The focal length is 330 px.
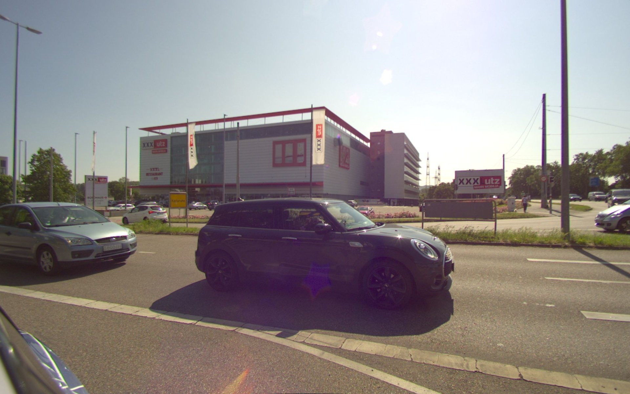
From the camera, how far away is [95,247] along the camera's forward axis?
677cm

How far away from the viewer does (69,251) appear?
6.52 metres

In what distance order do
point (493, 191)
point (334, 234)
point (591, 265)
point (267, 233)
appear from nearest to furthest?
1. point (334, 234)
2. point (267, 233)
3. point (591, 265)
4. point (493, 191)

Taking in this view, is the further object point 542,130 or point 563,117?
point 542,130

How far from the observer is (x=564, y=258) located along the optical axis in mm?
7042

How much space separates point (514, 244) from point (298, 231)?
6.76 metres

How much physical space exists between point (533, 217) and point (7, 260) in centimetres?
3015

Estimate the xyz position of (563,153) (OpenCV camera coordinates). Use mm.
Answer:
(7039, -1151, 9088)

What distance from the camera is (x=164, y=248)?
10.5 metres

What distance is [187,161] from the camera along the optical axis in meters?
37.8

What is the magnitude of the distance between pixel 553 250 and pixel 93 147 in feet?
166

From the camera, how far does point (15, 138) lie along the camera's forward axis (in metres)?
20.0

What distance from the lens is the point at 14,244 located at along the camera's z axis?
23.2ft

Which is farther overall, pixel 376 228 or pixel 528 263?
pixel 528 263

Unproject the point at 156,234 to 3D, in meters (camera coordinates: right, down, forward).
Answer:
(-6.54, 1.59, 13.90)

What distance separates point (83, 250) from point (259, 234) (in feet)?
13.7

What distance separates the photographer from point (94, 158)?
142 feet

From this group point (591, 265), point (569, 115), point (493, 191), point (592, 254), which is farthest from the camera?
point (493, 191)

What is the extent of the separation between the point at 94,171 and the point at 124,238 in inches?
1726

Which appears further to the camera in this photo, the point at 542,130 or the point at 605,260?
the point at 542,130

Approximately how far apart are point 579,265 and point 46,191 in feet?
200

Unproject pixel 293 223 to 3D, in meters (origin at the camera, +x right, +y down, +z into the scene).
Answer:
(-0.26, 0.42, 5.10)

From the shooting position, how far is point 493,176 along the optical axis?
59.0 m
